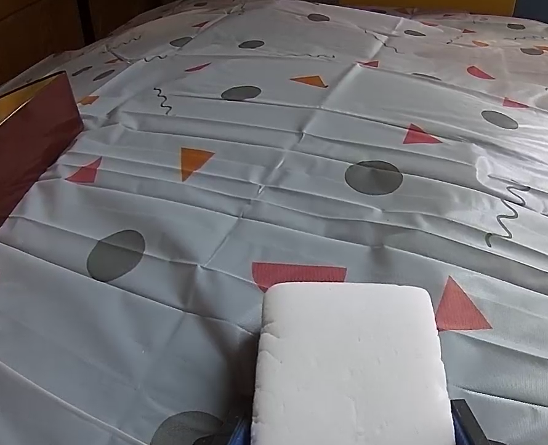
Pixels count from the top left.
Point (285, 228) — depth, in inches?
about 6.8 in

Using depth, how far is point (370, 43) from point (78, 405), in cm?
about 45.4 cm

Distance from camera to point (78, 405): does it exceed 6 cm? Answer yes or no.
yes

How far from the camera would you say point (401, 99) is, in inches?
about 10.7 in

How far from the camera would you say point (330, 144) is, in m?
about 0.222 m

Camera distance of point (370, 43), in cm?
about 41.8 cm

